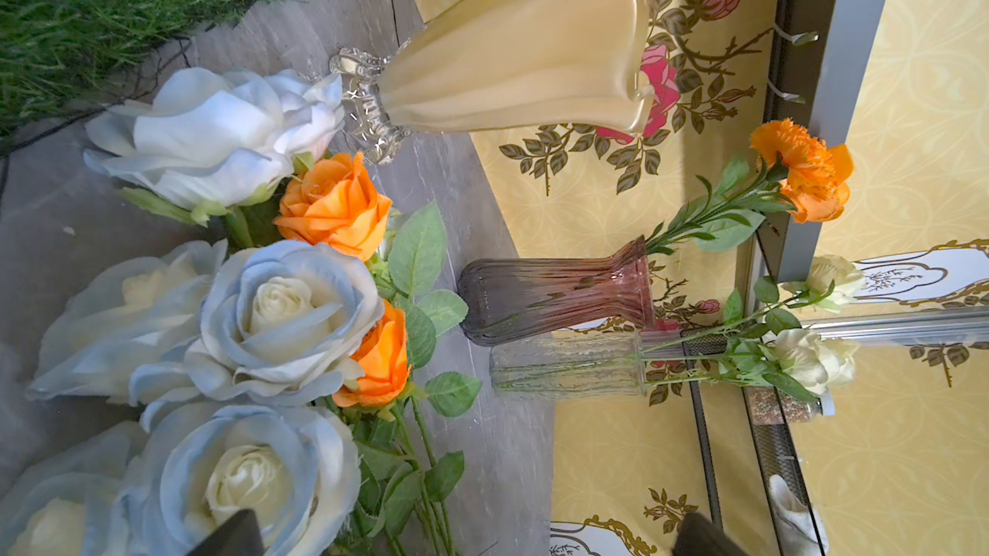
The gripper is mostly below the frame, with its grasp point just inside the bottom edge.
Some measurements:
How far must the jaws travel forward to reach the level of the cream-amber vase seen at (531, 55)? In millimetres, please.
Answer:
248 millimetres
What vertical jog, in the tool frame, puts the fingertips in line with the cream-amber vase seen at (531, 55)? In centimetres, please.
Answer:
up by 9.4 centimetres
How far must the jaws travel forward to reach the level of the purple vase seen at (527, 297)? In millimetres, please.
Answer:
372 millimetres
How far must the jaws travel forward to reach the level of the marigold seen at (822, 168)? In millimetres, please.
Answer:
273 millimetres
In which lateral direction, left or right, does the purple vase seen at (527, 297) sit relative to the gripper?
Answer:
right
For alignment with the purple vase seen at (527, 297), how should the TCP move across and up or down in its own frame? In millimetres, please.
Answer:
right by 77 millimetres and down by 134 millimetres
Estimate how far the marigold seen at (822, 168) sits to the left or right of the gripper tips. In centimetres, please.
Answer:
right by 28.2 centimetres
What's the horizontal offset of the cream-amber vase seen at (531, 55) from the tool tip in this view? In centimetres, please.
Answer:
right by 4.6 centimetres
